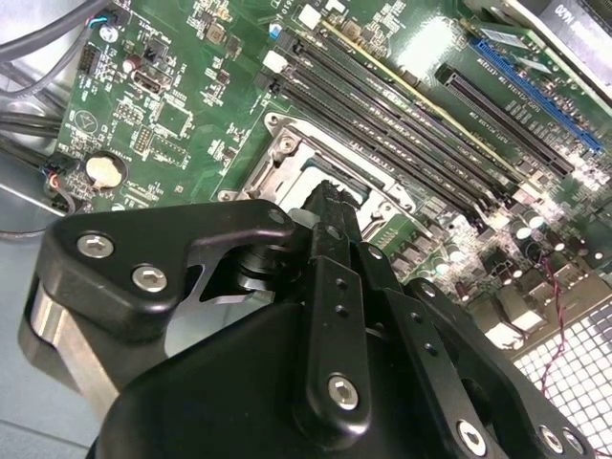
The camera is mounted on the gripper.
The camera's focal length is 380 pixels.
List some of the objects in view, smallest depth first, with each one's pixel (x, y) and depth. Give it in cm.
black cable: [38, 42], 14.2 cm
black cable: [76, 48], 15.3 cm
green motherboard: [483, 124], 19.7 cm
black cable: [12, 235], 20.0 cm
black cable: [29, 80], 20.8 cm
black cable: [25, 119], 21.4 cm
black cable: [16, 128], 21.6 cm
black cable: [34, 159], 23.4 cm

